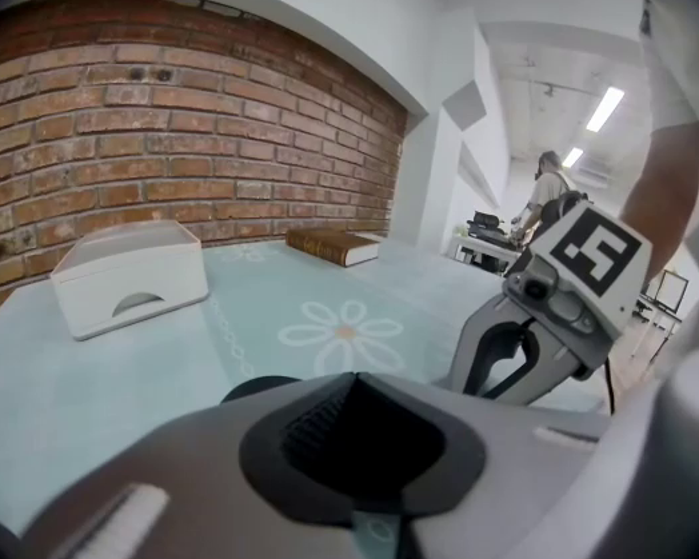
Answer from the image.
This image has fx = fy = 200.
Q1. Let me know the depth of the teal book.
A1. I can't see the teal book here.

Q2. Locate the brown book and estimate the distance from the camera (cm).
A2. [336, 247], 45.1 cm

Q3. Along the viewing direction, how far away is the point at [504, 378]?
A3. Roughly 19.2 cm.

